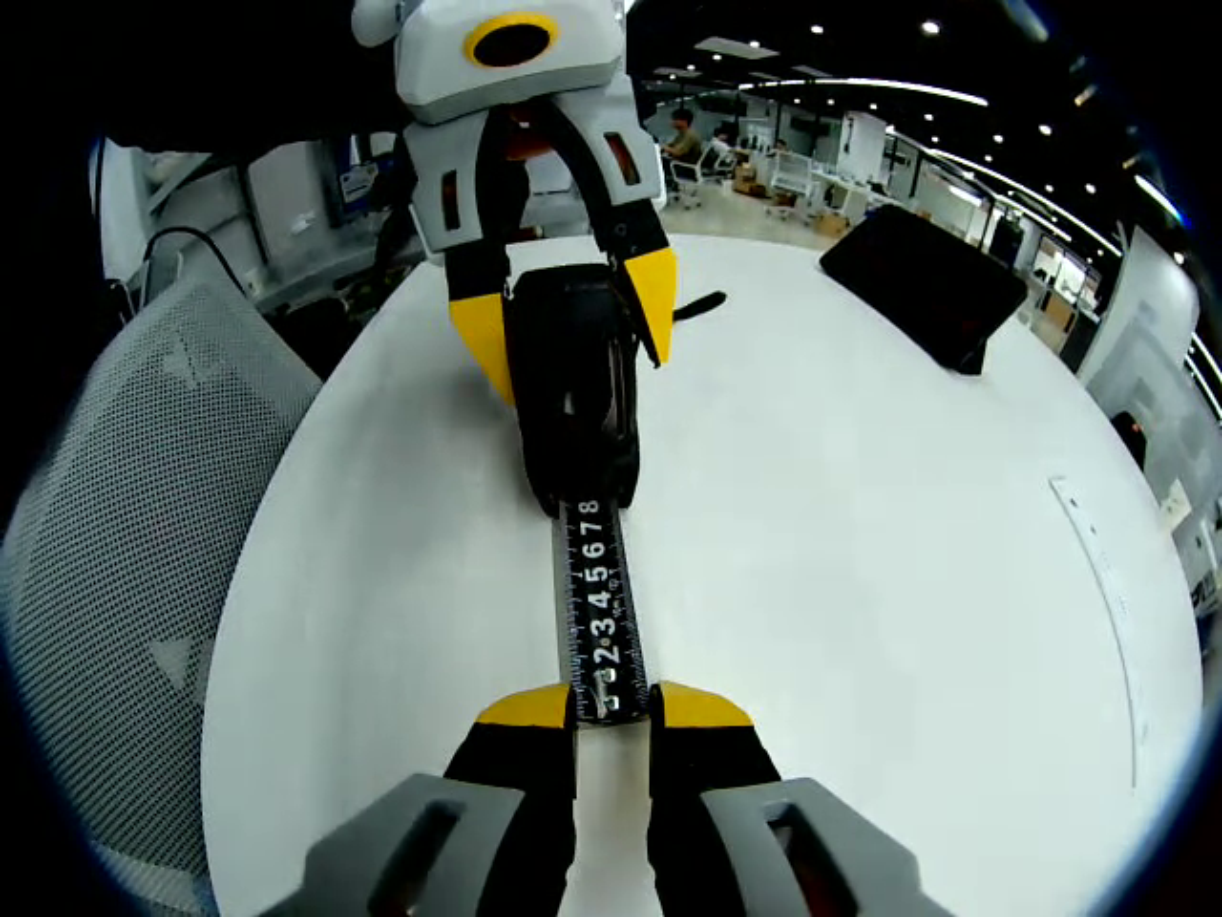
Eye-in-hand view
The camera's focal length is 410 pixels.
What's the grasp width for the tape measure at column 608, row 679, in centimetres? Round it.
2 cm.
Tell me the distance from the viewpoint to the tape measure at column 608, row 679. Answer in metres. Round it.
0.12 m.
